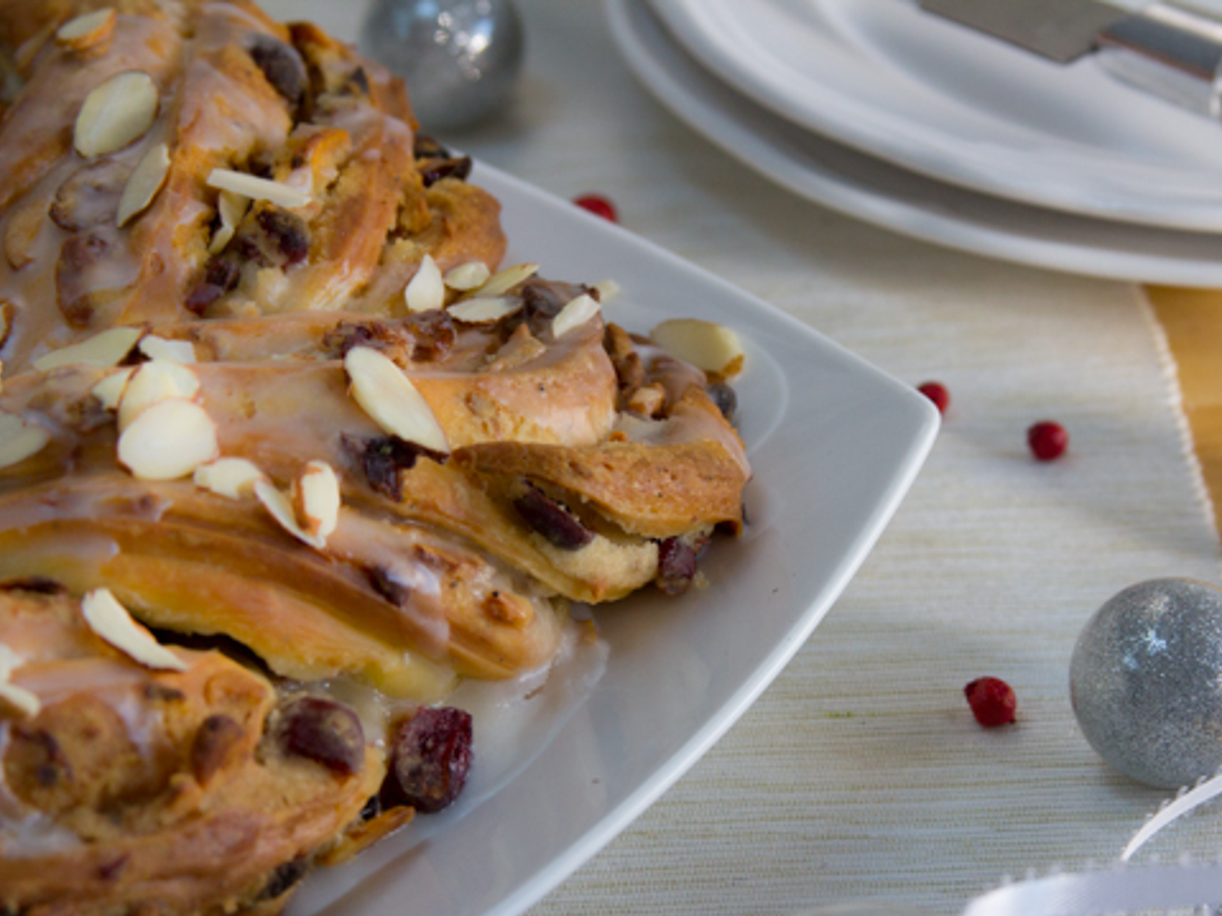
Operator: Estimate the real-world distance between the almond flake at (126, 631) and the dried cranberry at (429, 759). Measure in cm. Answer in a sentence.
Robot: Between the almond flake at (126, 631) and the dried cranberry at (429, 759), the distance is 4.4cm.
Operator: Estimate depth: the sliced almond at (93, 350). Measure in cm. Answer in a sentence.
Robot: By my estimate, the sliced almond at (93, 350) is 28.4cm from the camera.
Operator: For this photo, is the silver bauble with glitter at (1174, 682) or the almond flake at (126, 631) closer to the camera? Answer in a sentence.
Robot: Between the silver bauble with glitter at (1174, 682) and the almond flake at (126, 631), the lens is nearest to the almond flake.
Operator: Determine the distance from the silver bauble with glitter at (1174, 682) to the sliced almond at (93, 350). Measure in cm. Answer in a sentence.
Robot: Between the silver bauble with glitter at (1174, 682) and the sliced almond at (93, 350), the distance is 16.0cm.
